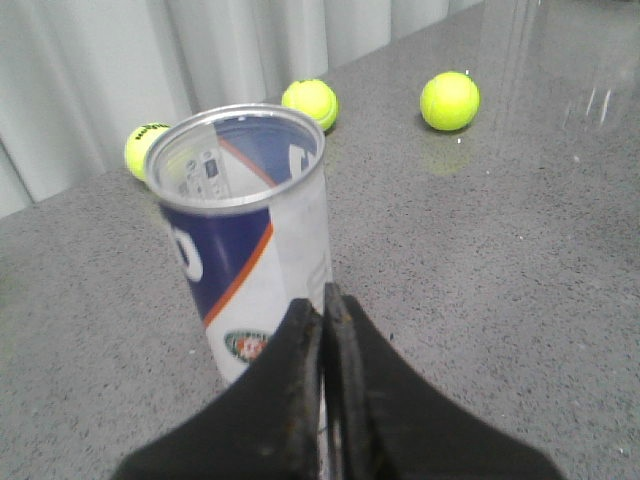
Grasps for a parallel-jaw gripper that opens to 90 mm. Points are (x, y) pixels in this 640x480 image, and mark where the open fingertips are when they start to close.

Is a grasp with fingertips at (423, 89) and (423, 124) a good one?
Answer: No

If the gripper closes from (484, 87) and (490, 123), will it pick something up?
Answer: No

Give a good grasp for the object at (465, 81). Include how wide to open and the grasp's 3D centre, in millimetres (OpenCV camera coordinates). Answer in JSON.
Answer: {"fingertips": [[414, 109], [489, 99]], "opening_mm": 87, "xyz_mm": [151, -132, 569]}

